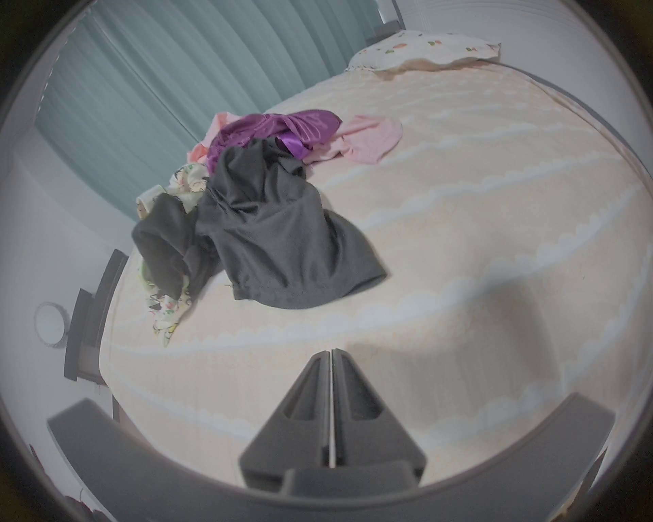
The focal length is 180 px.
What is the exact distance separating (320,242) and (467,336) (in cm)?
11.6

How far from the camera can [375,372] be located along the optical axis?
0.298 ft

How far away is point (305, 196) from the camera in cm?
15.7

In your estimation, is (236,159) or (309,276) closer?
(309,276)

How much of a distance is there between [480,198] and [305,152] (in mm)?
194

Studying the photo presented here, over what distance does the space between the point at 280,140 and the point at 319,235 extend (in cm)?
15.2

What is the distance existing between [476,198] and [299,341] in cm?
17.6

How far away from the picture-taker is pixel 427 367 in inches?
3.17

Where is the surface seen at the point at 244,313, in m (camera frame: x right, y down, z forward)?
(-0.076, 0.049, 0.152)

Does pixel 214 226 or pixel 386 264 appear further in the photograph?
pixel 214 226

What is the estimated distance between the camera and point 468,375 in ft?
0.225

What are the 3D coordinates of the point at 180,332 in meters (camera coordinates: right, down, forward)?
(-0.194, 0.095, 0.184)

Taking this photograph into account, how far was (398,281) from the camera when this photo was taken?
0.111 metres

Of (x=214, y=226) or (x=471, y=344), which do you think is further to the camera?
(x=214, y=226)

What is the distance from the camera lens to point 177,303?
0.569 feet

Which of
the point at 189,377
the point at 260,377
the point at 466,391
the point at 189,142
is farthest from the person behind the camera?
the point at 189,142

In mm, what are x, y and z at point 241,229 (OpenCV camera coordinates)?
(-81, -31, 159)

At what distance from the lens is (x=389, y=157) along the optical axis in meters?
0.172

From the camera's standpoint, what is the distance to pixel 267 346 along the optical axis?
12.8cm

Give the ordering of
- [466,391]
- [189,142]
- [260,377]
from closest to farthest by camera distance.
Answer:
1. [466,391]
2. [260,377]
3. [189,142]

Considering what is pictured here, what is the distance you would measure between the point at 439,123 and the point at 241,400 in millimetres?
368

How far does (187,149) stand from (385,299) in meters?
1.932

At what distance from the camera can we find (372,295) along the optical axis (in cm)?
11.4
